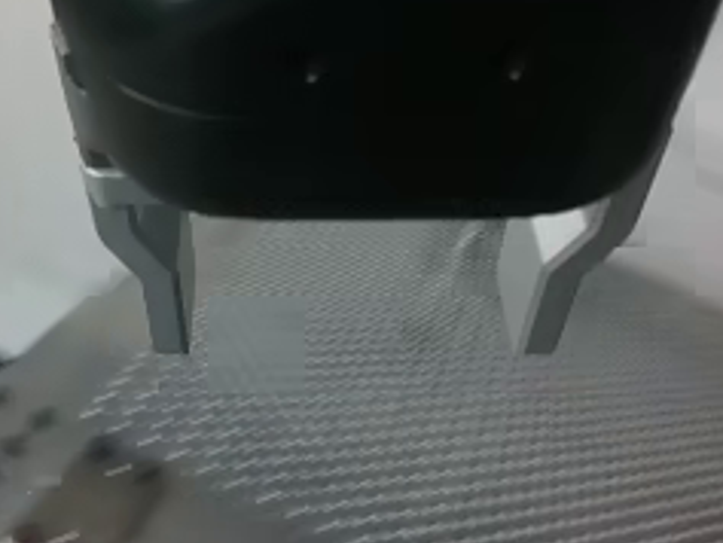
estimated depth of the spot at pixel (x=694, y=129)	154.7 centimeters.
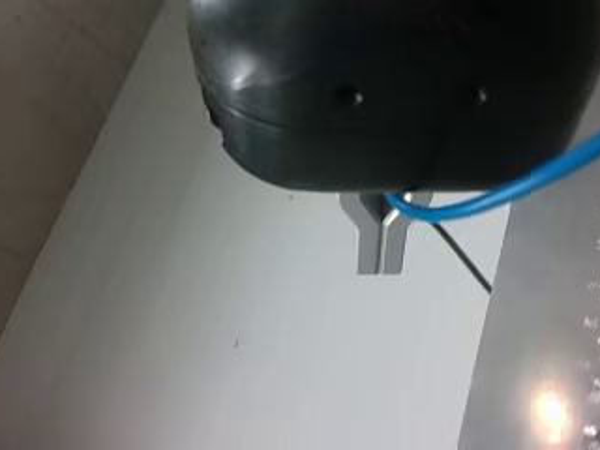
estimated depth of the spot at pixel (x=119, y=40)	249.3 centimeters.
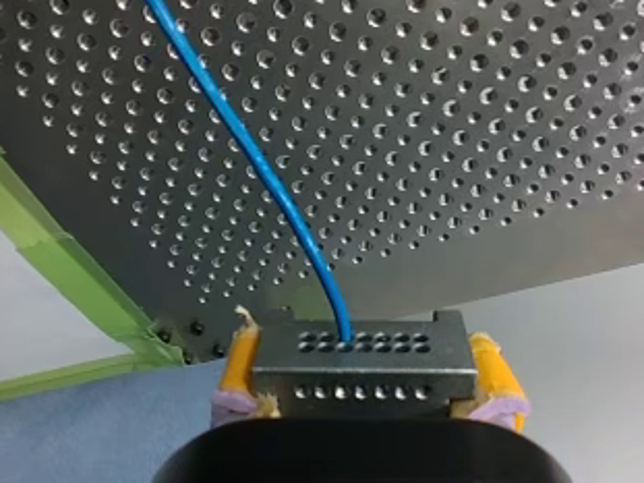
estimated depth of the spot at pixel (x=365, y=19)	30.5 centimeters.
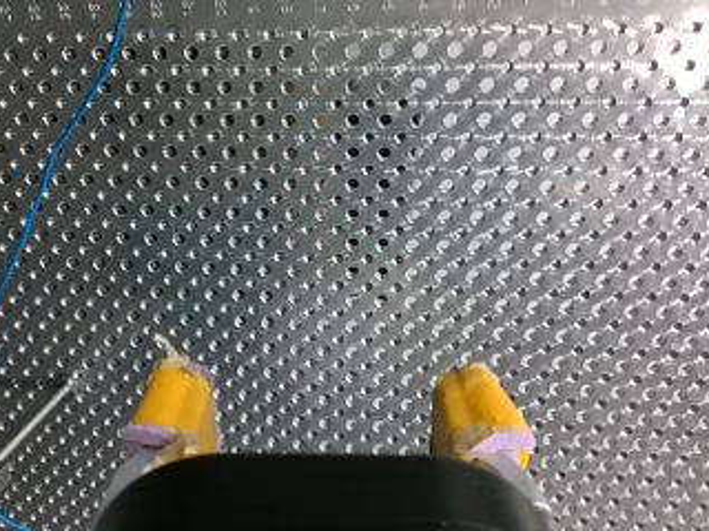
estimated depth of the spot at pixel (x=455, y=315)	45.8 centimeters.
